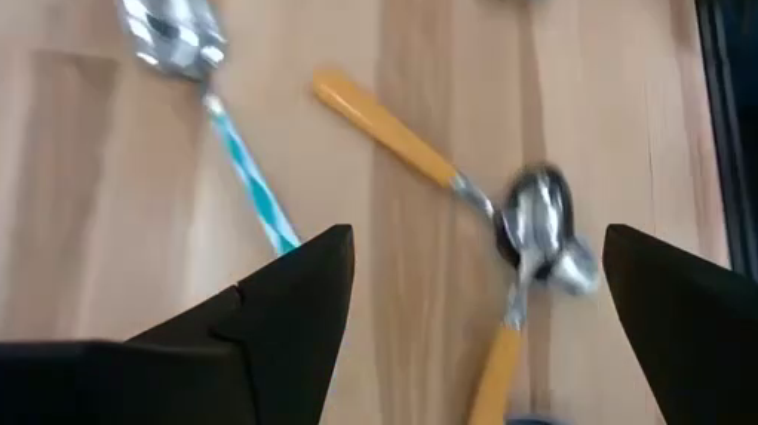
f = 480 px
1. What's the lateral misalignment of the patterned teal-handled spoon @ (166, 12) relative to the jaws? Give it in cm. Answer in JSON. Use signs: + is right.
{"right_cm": -14.7}
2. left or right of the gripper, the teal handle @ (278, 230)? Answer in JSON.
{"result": "left"}
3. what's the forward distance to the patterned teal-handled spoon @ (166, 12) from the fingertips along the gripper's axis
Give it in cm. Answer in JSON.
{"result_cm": 15.5}
